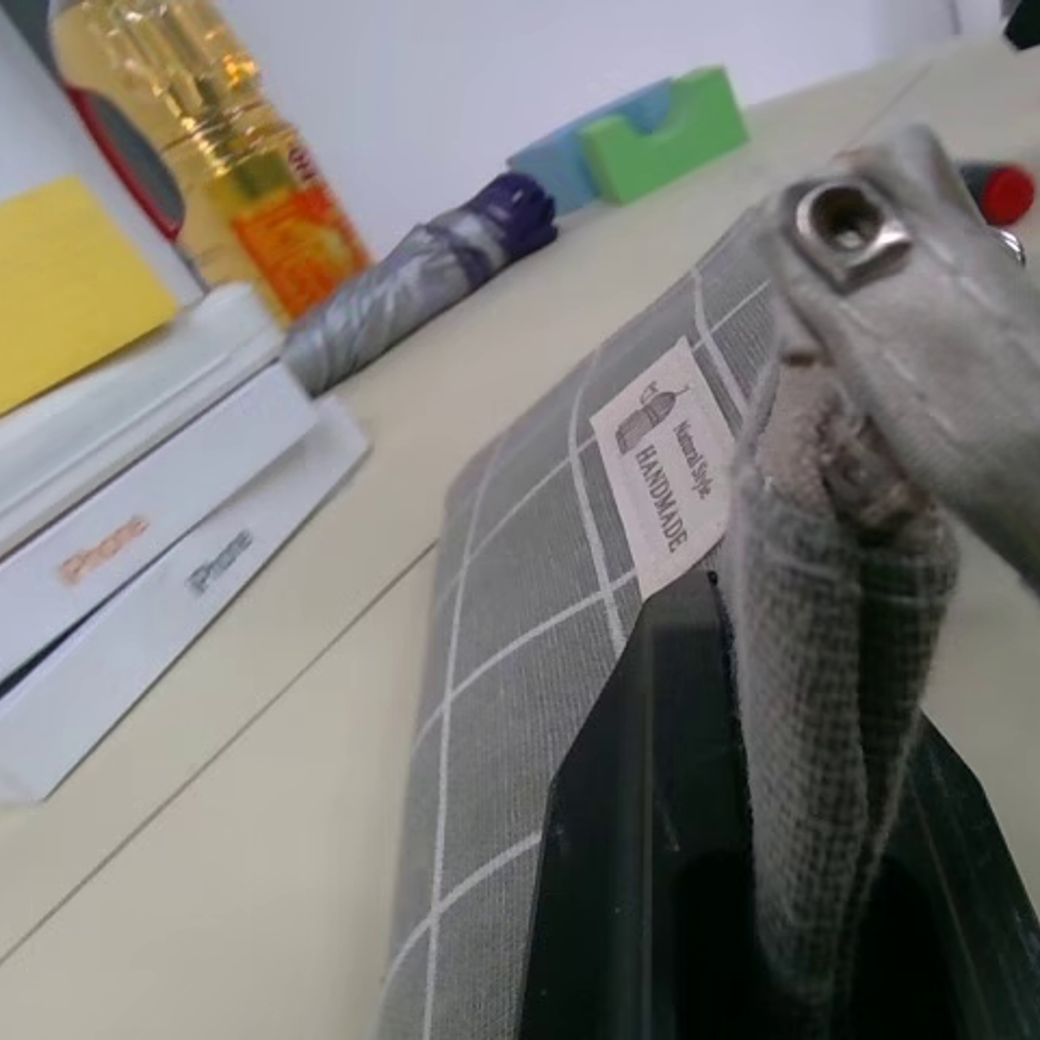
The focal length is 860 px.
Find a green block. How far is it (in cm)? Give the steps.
Pixel: (631, 163)
Edge pixels: (593, 171), (734, 99)
Span in pixels = sqrt((734 - 593)**2 + (171 - 99)**2) = 158 px
Actual span ~ 10.9 cm
Distance from the camera = focal length * actual span / span in pixels = 860 * 10.9 / 158 = 59.3 cm
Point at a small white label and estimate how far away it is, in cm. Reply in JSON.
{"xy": [664, 434], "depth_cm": 14.8}
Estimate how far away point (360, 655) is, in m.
0.24
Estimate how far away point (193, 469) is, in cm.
30.9
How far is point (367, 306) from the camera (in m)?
0.51
